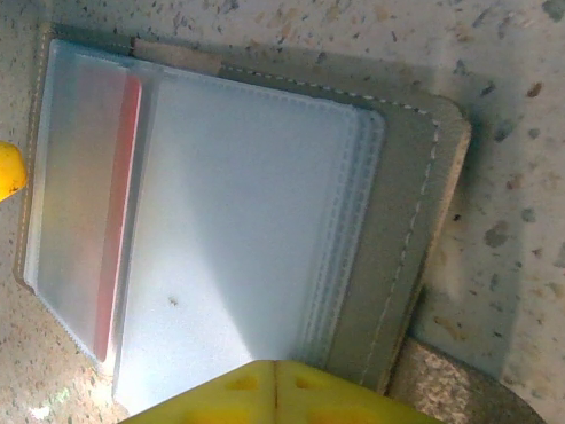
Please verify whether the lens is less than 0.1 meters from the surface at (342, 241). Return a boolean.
True

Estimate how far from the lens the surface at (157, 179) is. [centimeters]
Around 11.5 centimeters.

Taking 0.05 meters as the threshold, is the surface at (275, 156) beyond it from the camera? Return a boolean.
True

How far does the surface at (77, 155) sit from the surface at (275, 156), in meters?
Around 0.086 meters.

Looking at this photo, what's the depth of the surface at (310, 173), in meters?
Around 0.085 meters.

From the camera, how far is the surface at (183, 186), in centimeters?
Around 10.8 centimeters.

